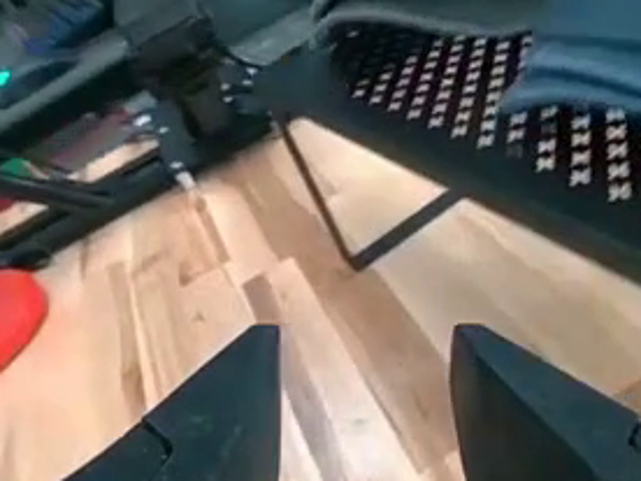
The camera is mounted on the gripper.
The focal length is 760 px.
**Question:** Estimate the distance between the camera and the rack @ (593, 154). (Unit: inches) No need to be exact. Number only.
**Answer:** 10

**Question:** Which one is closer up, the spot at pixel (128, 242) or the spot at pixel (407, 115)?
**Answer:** spot at pixel (407, 115)

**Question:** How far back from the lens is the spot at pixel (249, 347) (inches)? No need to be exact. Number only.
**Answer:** 4

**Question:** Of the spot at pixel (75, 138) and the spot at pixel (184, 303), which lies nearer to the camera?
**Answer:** spot at pixel (184, 303)

